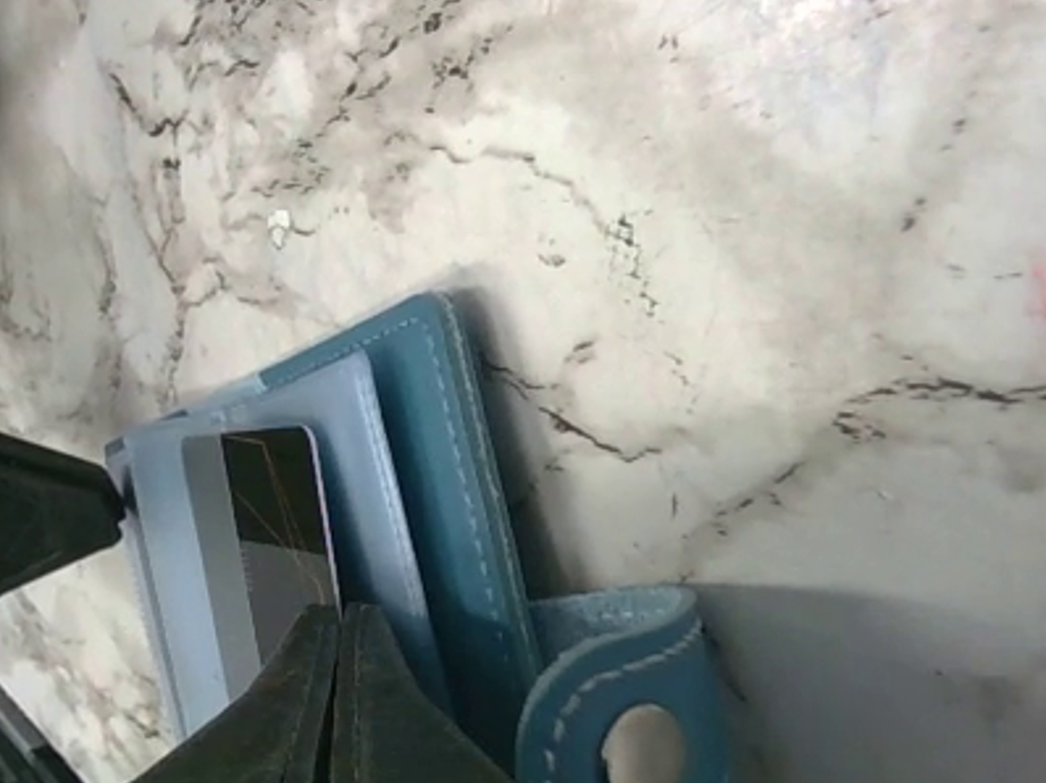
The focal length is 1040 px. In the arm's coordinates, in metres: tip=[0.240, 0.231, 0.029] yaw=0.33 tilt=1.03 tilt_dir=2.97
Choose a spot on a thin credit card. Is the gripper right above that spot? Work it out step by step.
Thin credit card: at (256, 484)
Spot straight below the gripper: (435, 594)
Gap right in the image: about -0.031 m
Gap up in the image: about 0.009 m
Image right, in the arm's axes = (cos(yaw), sin(yaw)) = (cos(0.33), sin(0.33)) = (0.946, 0.324)
Image up, in the arm's axes = (-sin(yaw), cos(yaw)) = (-0.324, 0.946)
Move = gap right * image right + gap up * image up = -0.031 * (0.946, 0.324) + 0.009 * (-0.324, 0.946) = (-0.032, -0.002) m
New position = tip + move = (0.240, 0.231) + (-0.032, -0.002) = (0.208, 0.229) m
Distance to move = sqrt((-0.032)^2 + (-0.002)^2) = 0.032 m
Lined up (within 0.02 m)? 0.032 >= 0.02, so no
